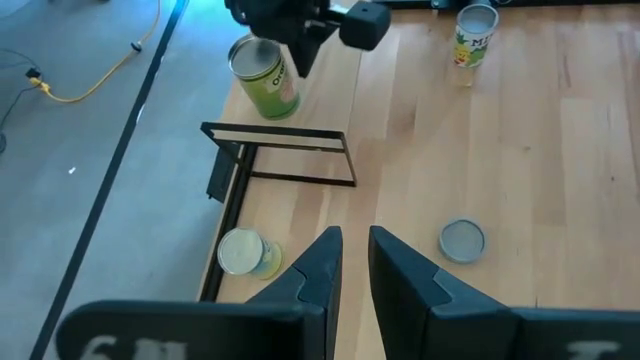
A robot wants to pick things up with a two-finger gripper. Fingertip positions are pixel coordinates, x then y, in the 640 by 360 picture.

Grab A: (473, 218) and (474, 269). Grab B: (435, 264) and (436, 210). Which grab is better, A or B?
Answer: A

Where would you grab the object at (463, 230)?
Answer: [[438, 223], [482, 263]]

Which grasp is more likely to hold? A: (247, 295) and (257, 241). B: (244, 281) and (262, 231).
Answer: B

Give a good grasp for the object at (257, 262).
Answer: [[236, 282], [259, 227]]

